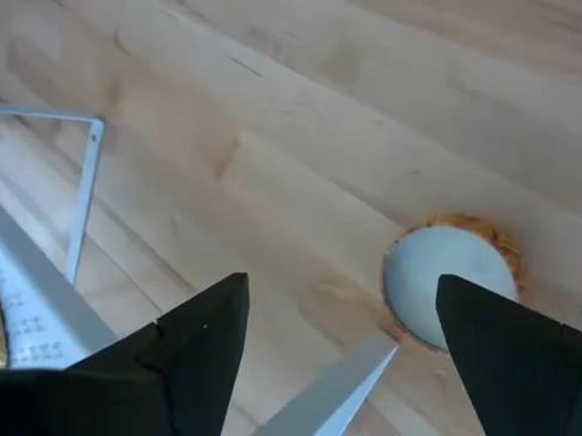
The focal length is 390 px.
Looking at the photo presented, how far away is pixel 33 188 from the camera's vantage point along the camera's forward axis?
1.497 ft

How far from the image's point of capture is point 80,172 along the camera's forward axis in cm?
39.6

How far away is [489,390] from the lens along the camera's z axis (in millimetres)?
80

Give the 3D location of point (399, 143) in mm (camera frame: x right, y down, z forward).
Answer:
(58, -40, 208)

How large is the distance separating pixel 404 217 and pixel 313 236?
0.060 m

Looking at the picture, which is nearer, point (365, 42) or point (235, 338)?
point (235, 338)

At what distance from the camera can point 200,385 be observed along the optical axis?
2.86 inches

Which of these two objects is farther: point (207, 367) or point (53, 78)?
point (53, 78)

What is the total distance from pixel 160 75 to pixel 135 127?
0.053 meters

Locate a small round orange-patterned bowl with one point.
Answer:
(424, 269)

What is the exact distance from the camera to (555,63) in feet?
0.545

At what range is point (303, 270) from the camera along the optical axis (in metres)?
0.254

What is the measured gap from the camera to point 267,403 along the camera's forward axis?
0.943 feet

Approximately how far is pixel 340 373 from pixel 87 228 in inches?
12.40

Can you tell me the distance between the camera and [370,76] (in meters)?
0.213

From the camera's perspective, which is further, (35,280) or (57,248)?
(57,248)

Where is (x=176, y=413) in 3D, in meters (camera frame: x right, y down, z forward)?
(-0.018, 0.032, 0.064)

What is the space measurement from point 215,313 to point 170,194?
260 millimetres
